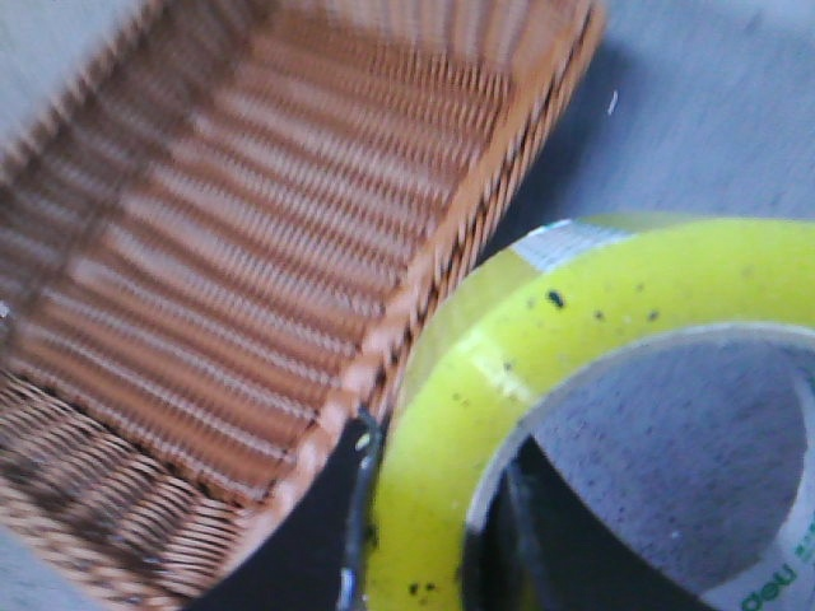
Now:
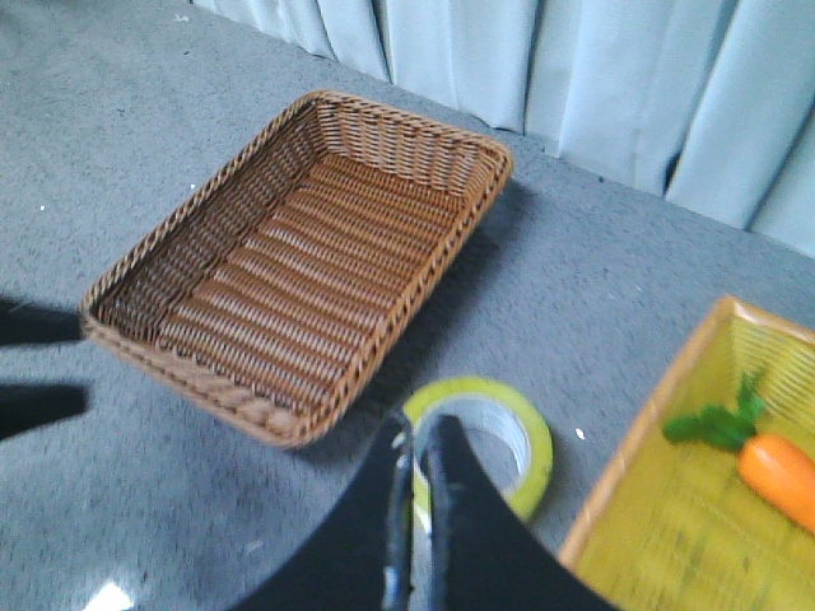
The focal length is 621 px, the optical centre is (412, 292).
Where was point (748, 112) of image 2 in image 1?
out of view
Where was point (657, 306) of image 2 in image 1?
out of view
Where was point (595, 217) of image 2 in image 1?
[749, 94]
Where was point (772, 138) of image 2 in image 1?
out of view
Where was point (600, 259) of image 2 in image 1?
[763, 177]
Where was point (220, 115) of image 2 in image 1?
out of view
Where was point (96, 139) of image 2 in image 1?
out of view
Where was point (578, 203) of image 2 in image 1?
[717, 68]
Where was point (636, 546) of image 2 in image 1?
out of view
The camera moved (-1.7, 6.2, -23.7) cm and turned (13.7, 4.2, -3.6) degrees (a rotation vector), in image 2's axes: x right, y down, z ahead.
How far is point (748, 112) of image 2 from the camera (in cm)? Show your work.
Match in image 1: out of view, so can't triangulate
Estimated depth ≈ 49.4 cm
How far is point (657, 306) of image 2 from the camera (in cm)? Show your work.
Match in image 1: out of view, so can't triangulate
Estimated depth ≈ 54.0 cm
